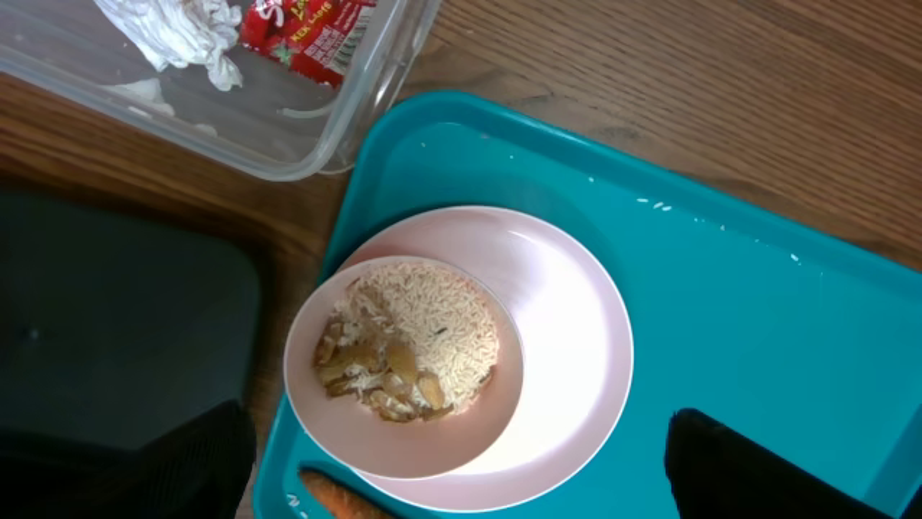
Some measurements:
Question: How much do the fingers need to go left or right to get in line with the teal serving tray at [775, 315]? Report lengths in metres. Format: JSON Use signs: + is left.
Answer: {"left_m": -0.199}

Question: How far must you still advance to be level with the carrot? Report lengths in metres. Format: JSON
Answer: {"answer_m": 0.126}

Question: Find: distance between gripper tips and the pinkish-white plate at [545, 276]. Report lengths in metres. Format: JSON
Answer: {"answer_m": 0.184}

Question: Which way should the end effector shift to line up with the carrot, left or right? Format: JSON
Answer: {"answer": "left"}

